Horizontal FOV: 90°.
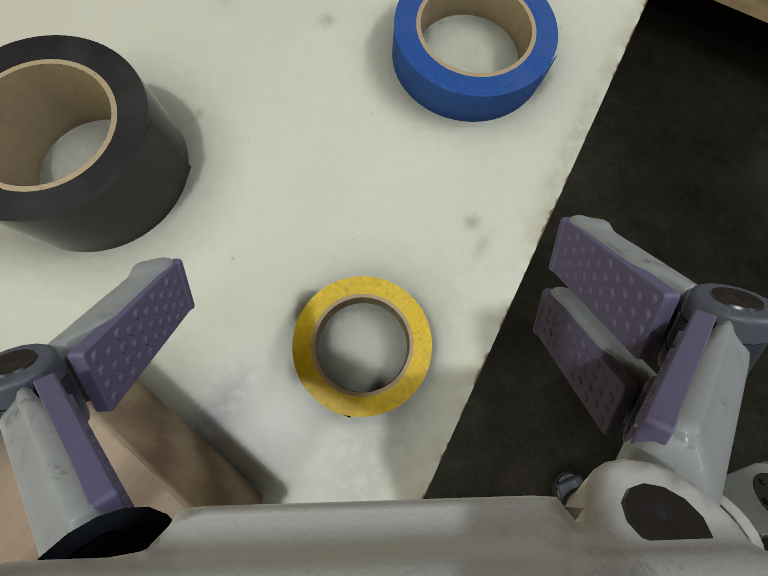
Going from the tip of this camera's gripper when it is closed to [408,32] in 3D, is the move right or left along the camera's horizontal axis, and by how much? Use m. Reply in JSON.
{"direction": "right", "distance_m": 0.021}

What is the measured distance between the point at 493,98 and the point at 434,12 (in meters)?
0.091

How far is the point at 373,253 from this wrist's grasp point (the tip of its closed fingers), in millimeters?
118

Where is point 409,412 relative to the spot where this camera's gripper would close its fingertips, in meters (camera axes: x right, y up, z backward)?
(0.020, -0.076, -0.094)

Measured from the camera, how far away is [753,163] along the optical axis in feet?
3.543

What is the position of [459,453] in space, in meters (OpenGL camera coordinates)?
(0.173, -0.379, -0.877)

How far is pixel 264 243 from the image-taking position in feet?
0.806

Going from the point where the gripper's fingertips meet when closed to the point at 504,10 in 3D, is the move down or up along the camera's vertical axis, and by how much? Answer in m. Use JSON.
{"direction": "up", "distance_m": 0.199}

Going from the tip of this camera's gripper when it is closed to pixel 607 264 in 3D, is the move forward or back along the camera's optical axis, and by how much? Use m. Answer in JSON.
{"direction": "back", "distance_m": 0.033}

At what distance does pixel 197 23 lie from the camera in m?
0.283

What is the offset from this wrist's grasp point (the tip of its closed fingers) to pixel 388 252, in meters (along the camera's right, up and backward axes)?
(0.008, 0.020, -0.116)

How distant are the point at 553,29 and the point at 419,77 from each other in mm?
100

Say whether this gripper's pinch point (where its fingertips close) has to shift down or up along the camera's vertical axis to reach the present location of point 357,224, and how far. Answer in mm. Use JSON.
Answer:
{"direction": "up", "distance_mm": 39}

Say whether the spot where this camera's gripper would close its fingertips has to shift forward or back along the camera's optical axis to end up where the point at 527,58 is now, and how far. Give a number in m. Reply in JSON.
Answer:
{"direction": "forward", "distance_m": 0.125}

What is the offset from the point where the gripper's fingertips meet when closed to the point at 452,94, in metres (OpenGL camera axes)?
(0.049, 0.123, -0.119)

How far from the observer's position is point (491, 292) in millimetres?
243

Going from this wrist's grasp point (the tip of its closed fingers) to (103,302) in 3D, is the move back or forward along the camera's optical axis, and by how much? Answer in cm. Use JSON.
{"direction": "back", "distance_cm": 3.0}

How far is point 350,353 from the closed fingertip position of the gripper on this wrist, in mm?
110

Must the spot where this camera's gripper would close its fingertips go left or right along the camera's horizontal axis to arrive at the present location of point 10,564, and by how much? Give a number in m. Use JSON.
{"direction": "left", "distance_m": 0.030}

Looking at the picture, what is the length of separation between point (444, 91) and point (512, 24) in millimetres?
91
